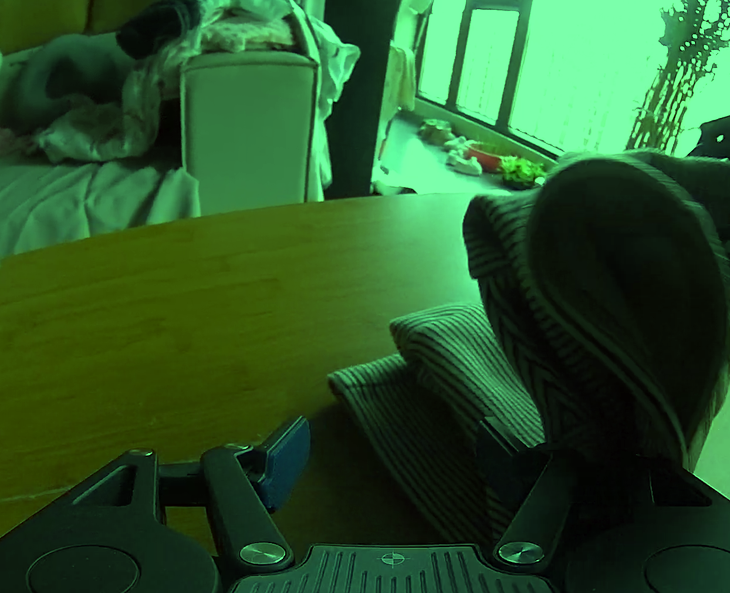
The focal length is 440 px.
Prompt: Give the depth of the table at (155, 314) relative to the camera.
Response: 0.3 m

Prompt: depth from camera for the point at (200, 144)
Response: 0.7 m

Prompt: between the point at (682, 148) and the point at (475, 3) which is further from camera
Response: The point at (475, 3)

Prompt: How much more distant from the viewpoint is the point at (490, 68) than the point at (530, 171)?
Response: 0.6 m

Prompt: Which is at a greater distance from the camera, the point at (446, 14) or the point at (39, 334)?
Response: The point at (446, 14)

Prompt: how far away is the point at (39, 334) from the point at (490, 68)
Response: 3.3 m

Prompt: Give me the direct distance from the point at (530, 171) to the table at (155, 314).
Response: 2.4 m

